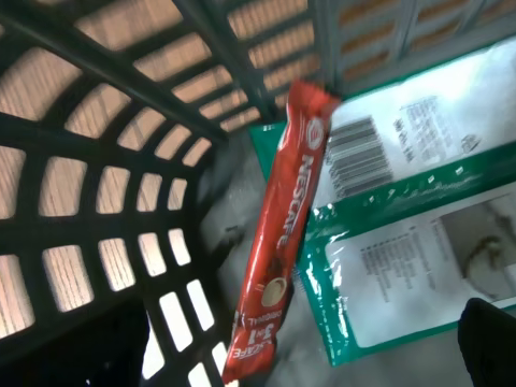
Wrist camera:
[request] Which sits closer to the frame's right border: the barcode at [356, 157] or the package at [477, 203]?
[reply] the package
[request] If someone looks at a mirrored copy of this photo, which side, right or left, should they search for the package?
[reply] left
